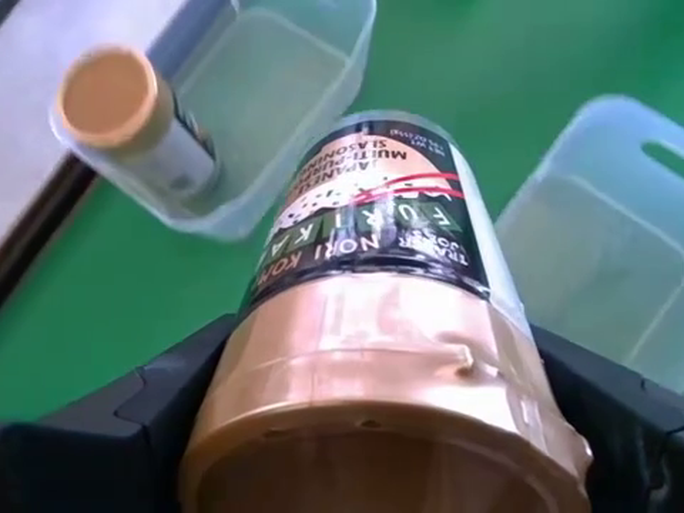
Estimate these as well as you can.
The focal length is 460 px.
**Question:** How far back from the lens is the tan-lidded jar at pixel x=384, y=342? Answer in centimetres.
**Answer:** Measured from the camera, the tan-lidded jar at pixel x=384, y=342 is 7 cm away.

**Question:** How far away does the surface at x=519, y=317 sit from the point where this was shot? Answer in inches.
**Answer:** The z-distance from the camera to the surface at x=519, y=317 is 3 in.

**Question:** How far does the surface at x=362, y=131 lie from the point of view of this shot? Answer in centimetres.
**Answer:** From the viewpoint of this photo, the surface at x=362, y=131 is 13 cm away.

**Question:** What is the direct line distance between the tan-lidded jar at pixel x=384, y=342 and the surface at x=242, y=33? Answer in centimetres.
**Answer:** The estimated distance from the surface at x=242, y=33 to the tan-lidded jar at pixel x=384, y=342 is 37 cm.

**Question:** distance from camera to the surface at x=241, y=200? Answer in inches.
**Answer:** In camera coordinates, the surface at x=241, y=200 has a depth of 12 in.

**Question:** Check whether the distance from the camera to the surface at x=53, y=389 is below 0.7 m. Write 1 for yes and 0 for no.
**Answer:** 1

